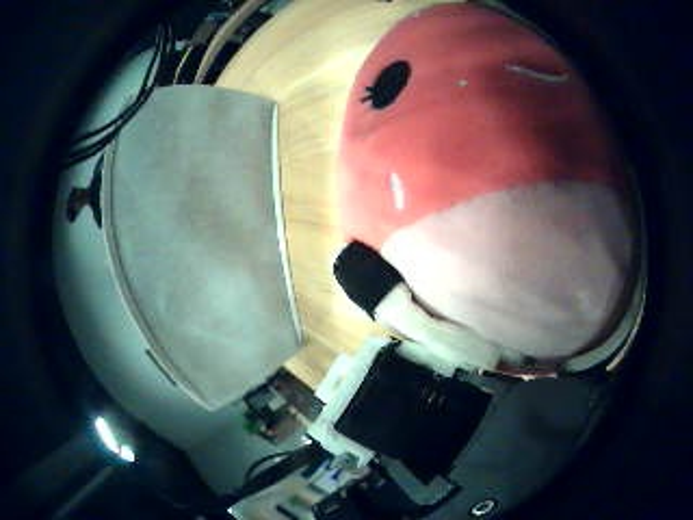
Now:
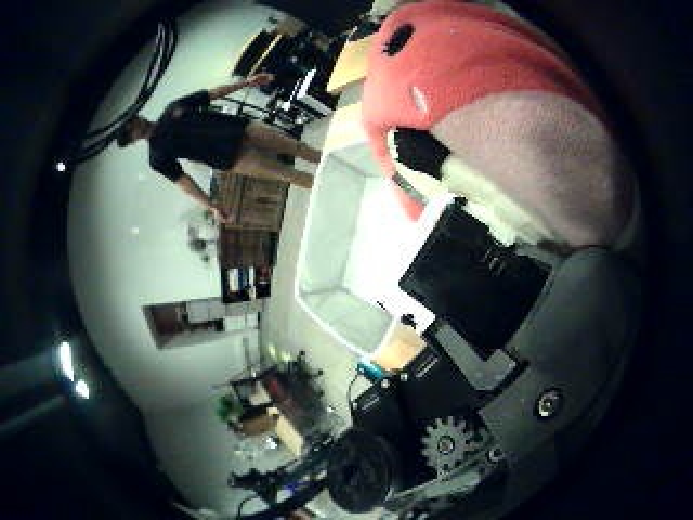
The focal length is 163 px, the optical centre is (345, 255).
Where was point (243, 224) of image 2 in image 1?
hidden
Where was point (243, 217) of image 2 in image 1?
hidden
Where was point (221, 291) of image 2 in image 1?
hidden
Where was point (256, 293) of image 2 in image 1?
hidden
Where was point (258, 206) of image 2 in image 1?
hidden
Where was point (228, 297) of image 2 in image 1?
hidden
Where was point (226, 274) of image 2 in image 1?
hidden
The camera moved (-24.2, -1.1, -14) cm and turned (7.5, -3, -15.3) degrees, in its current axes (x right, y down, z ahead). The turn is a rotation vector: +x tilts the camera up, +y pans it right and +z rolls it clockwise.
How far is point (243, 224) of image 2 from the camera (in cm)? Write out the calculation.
Same point in image 1: hidden, so can't triangulate
Estimated depth ≈ 185.6 cm
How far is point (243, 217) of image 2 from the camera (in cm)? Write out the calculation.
Same point in image 1: hidden, so can't triangulate
Estimated depth ≈ 183.3 cm
